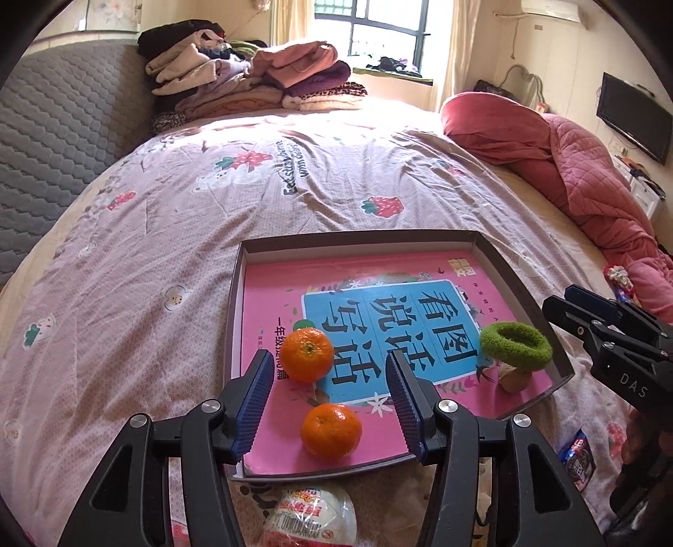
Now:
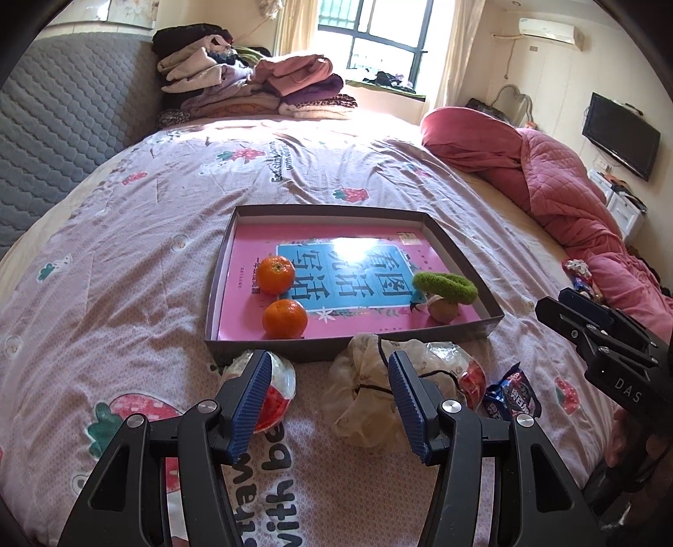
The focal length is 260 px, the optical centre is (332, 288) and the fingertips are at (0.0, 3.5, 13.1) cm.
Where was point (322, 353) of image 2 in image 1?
[383, 470]
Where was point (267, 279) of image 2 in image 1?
[297, 367]
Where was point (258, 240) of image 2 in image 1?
[276, 287]
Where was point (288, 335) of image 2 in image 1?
[338, 459]
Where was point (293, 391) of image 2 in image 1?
[355, 535]
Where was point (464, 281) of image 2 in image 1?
[536, 336]
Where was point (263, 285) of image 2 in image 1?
[292, 373]
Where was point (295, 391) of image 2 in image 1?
[356, 531]
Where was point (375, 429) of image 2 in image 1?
out of view
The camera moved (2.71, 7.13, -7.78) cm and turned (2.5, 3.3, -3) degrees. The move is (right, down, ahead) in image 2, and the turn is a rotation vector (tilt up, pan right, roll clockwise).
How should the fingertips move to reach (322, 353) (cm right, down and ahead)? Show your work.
Match in image 1: (383, 470)
Lens distortion: too large to triangulate
Depth: about 21.2 cm
Right of the camera = (x - centre x) * depth / focal length = (322 - 332) * 21.2 / 260 = -0.8 cm
Down from the camera = (y - centre y) * depth / focal length = (353 - 288) * 21.2 / 260 = 5.3 cm
Offset = (right, down, depth) - fingertips = (-0.8, 5.3, 21.2) - (0.0, 3.5, 13.1) = (-0.8, 1.8, 8.1) cm
Would closing now pinch that exact spot? no
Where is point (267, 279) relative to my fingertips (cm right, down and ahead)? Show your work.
Match in image 1: (297, 367)
Lens distortion: small
With the camera's turn undone = (297, 367) rotated by (-2.5, -3.3, 3) degrees = (276, 378)
Shift in y = 378 - 279 = 99 px
Pixels from centre = 378 - 288 = 90 px
Depth = (focal length * move down - pixels from centre * move ahead) / shift = (260 * 7.13 - 90 * (-7.78)) / 99 = (1853.8 - (-700.2)) / 99 = 2554 / 99 = 25.8 cm
Right of the camera: about -6.6 cm
Down from the camera: about -0.9 cm
Offset = (right, down, depth) - fingertips = (-6.6, -0.9, 25.8) - (0.0, 3.5, 13.1) = (-6.6, -4.4, 12.7) cm
Would closing now pinch that exact spot? no
